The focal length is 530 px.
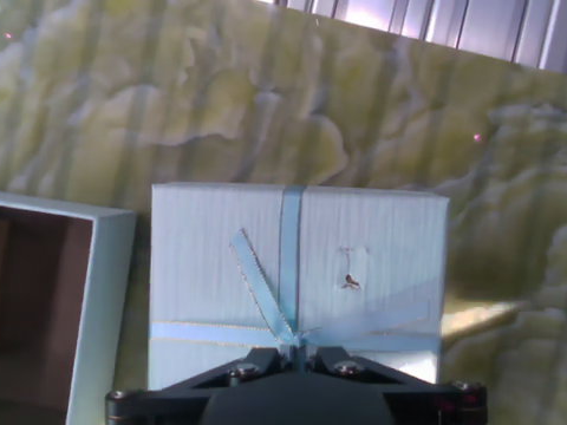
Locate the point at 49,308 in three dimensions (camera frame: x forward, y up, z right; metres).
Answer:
(0.361, -0.063, -0.154)

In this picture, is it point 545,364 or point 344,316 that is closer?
point 344,316

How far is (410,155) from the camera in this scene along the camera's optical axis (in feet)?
1.13

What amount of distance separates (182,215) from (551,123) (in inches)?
10.65

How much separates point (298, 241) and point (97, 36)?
247 millimetres

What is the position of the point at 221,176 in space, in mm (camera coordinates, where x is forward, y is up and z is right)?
(351, 24, -41)

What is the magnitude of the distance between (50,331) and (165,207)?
22.8 cm

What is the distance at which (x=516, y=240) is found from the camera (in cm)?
34.7

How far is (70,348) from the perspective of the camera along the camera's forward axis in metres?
0.36

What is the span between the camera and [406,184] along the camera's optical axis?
346 mm

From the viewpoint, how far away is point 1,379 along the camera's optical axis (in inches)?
14.37

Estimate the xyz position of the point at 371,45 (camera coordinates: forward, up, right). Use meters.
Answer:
(0.344, 0.109, 0.057)

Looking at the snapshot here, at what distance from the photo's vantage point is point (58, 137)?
1.164ft

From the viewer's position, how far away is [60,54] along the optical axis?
1.156ft

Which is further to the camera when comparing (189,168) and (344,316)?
(189,168)

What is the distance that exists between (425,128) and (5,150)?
27.4 cm

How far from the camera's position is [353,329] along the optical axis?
0.18m

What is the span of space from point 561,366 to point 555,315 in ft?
0.11

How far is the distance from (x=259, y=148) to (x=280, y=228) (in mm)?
178

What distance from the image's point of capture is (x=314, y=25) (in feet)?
1.13

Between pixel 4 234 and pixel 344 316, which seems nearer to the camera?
pixel 344 316
